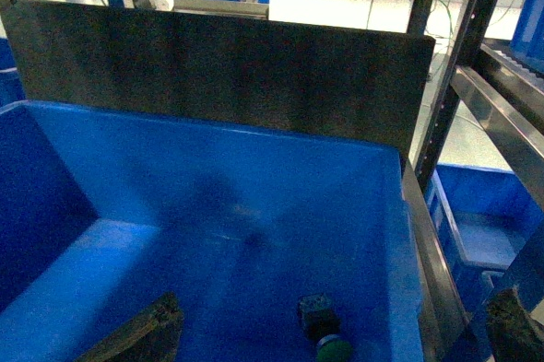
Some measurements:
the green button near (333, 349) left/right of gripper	Right.
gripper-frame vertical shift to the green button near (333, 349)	Down: 21.3 cm.
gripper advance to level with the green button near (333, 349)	17.0 cm.
